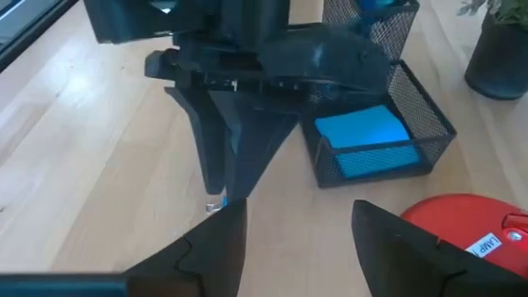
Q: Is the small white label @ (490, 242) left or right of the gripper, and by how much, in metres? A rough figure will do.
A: 0.14 metres right
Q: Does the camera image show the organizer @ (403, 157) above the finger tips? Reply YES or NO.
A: YES
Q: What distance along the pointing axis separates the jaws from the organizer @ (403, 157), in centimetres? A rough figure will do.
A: 15 centimetres
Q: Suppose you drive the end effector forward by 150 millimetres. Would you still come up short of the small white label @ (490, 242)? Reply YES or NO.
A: NO
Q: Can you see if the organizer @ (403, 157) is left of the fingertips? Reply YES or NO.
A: NO
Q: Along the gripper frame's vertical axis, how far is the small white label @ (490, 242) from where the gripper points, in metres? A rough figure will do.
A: 0.06 metres down
